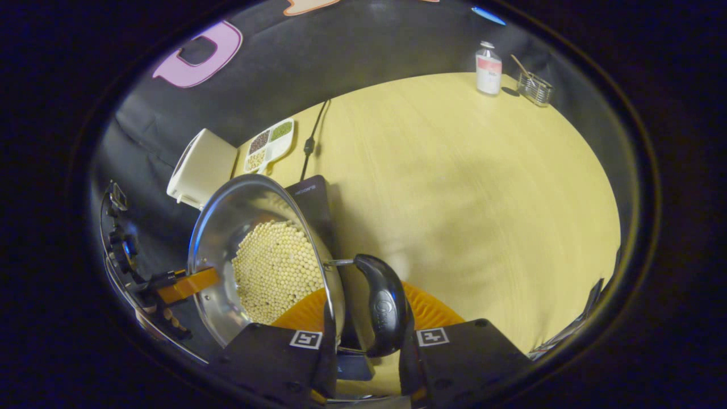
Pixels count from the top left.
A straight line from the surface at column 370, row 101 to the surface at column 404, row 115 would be 4.4 in long.
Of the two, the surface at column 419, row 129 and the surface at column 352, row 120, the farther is the surface at column 352, row 120.
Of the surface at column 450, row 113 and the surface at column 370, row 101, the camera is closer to the surface at column 450, row 113.
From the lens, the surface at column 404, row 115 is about 12.7 in away.
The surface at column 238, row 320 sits 6.8 in from the camera.
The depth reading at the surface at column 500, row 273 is 7.0 in.
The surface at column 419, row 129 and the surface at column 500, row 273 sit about 11.9 in from each other.
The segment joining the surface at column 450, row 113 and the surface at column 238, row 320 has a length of 22.1 in.
